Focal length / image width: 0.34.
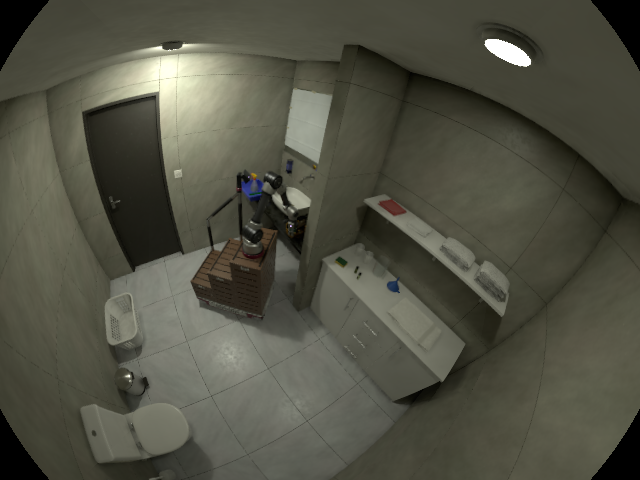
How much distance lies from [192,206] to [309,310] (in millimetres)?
1832

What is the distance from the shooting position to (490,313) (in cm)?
115.2

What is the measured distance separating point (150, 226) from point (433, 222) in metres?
2.92

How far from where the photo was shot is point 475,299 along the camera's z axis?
1.24 meters

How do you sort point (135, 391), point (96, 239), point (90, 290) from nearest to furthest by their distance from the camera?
point (135, 391) → point (90, 290) → point (96, 239)

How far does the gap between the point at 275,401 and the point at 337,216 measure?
168.7cm

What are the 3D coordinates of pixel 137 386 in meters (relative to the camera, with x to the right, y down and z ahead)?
(-1.589, 1.276, 1.106)

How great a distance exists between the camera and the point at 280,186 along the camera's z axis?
1.50 m

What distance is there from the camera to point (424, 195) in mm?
1386

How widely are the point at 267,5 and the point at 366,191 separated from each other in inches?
56.77

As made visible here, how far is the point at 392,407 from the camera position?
1.60 meters

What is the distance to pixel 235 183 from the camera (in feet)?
8.11

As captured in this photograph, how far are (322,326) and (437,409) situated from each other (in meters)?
1.44

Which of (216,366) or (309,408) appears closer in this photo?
(309,408)

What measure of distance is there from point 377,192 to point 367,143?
48.1 cm

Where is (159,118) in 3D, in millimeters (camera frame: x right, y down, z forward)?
(-1505, -1139, 1427)

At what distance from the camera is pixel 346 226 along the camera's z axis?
181.6 centimetres

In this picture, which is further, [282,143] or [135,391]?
[282,143]

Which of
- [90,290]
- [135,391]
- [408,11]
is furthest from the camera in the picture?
[90,290]

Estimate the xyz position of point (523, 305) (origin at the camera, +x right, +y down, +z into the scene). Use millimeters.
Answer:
(1331, 429, 937)

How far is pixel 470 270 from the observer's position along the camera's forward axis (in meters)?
1.12

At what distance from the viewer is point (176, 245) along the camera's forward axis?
2.47 m
